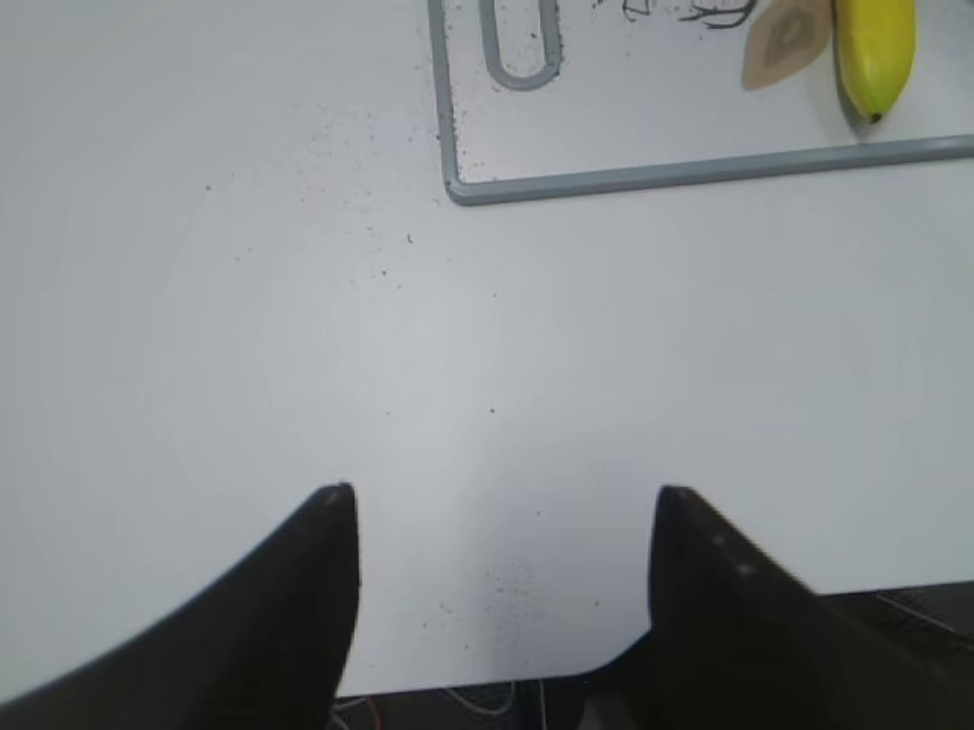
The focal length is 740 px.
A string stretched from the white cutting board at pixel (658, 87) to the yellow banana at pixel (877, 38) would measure ten centimetres.
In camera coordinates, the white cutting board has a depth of thirty-nine centimetres.
